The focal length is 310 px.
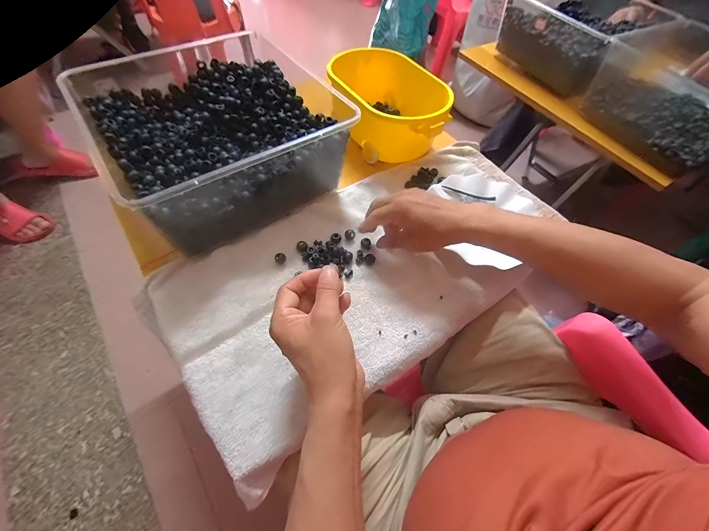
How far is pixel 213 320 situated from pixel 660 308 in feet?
1.631

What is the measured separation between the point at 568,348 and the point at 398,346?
25.5cm

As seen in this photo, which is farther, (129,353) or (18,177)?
(18,177)

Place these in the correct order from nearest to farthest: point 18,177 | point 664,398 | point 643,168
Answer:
point 664,398, point 643,168, point 18,177

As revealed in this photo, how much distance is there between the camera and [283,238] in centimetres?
46.1

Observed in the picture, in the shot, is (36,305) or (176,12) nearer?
(36,305)

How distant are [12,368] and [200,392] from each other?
0.857 metres

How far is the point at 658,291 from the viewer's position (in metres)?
0.320

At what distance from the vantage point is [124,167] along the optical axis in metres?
0.387

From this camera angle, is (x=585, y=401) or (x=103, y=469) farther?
(x=103, y=469)

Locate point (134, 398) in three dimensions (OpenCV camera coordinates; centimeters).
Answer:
(-56.3, 34.0, 80.3)

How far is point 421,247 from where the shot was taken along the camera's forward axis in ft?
1.318

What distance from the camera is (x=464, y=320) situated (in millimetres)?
418

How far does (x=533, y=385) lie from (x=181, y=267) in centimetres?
49.3

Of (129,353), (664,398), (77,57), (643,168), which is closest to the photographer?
(664,398)

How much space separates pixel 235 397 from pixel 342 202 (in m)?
0.318

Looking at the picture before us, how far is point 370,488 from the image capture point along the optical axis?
0.354 metres

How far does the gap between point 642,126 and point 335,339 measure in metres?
0.798

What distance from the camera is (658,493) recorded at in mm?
216

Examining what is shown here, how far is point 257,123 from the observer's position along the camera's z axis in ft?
1.594

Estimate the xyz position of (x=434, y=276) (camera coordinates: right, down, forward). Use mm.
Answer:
(113, 16, 442)

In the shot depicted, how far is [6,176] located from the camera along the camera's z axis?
3.493 ft

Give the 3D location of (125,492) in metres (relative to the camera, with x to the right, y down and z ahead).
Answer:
(-0.502, 0.497, 0.687)
